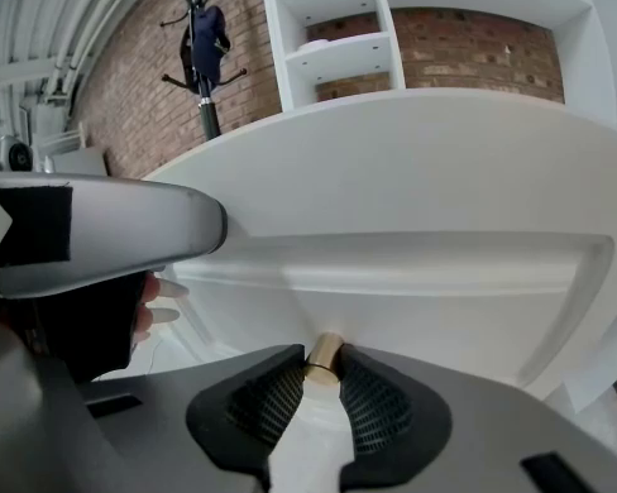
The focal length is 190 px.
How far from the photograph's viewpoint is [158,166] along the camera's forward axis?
3.710 feet

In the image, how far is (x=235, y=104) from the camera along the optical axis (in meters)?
0.770

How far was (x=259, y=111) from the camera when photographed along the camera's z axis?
0.756 m

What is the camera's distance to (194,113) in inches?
33.91

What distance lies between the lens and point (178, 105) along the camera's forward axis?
2.846ft

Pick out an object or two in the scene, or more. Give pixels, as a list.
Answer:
- brick wall (152, 77)
- coat stand (206, 38)
- small brass-coloured knob (325, 353)

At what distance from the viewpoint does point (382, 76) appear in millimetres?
539

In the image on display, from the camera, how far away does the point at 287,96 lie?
41.9cm

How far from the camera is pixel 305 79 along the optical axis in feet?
1.626
